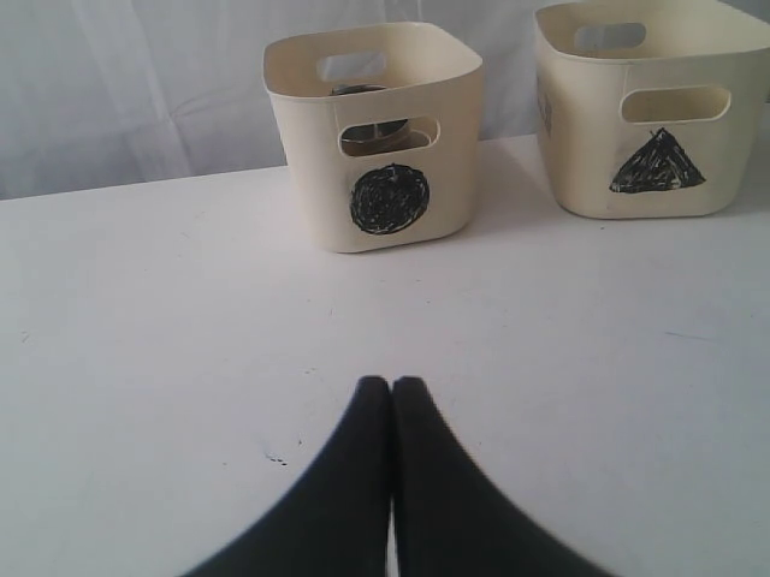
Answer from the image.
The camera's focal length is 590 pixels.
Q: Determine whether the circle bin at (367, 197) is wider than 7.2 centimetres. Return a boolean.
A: true
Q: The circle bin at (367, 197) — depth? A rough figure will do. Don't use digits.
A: forty-nine centimetres
